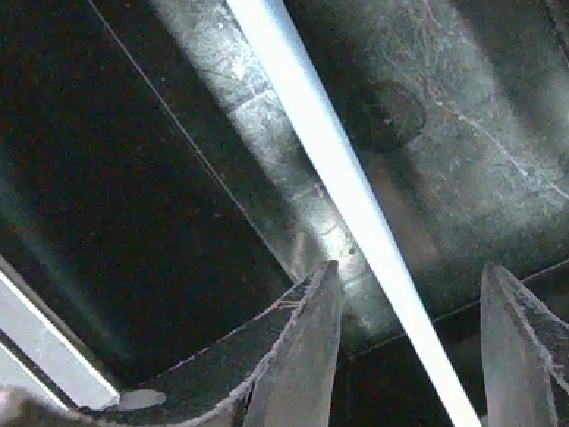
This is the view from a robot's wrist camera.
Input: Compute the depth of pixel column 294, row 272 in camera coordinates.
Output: About 19.2 centimetres
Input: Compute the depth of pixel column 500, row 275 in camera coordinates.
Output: About 12.4 centimetres
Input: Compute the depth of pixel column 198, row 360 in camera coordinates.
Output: About 9.3 centimetres
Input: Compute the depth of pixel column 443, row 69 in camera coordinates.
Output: About 15.6 centimetres
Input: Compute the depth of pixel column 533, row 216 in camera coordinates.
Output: About 17.0 centimetres
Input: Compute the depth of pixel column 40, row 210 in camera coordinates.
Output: About 12.3 centimetres
